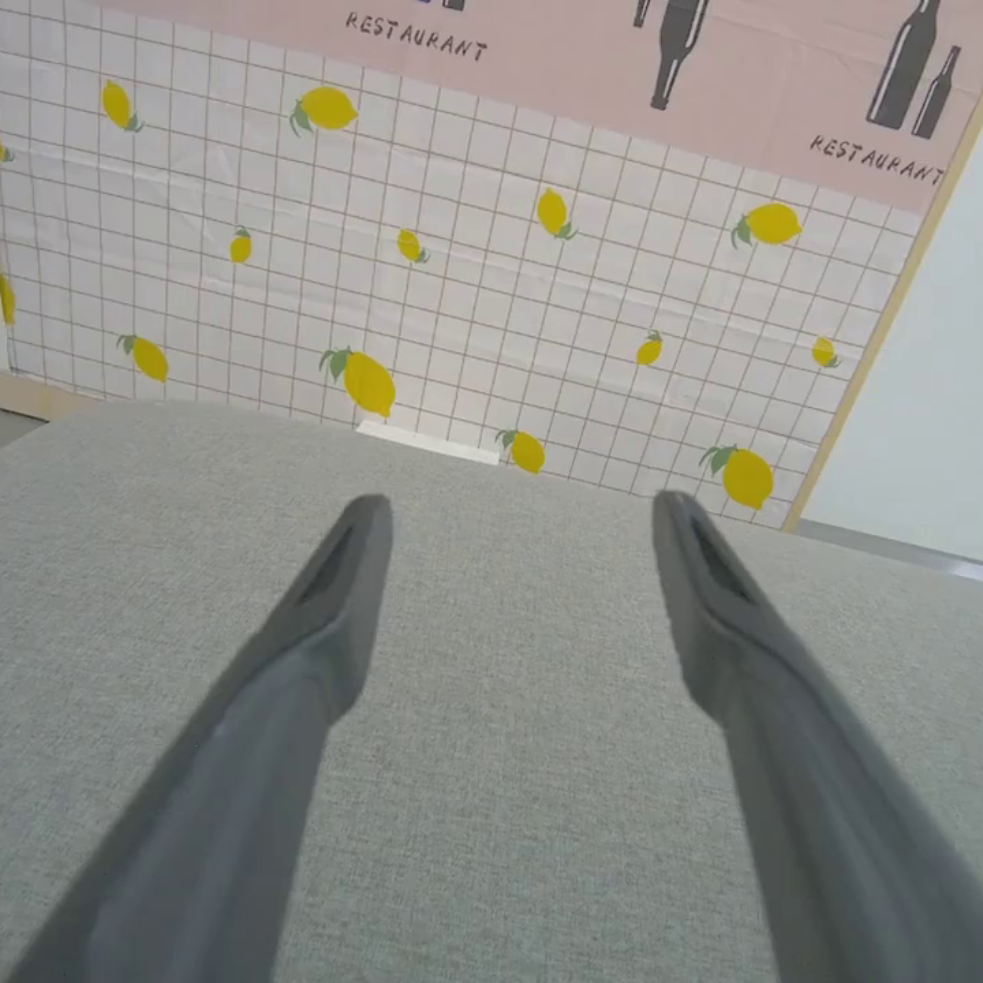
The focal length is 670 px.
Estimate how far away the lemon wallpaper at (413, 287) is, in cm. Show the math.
True size ≈ 46.2 cm
Endpoints: (383, 420), (458, 93)
Apparent size = √((458 − 383)² + (420 − 93)²) = 335 px
Distance = focal length × true size ÷ apparent size = 670 × 46.2 ÷ 335 = 92.4 cm
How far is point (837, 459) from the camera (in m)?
1.177
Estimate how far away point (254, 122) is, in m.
0.868
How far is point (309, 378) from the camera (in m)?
1.027
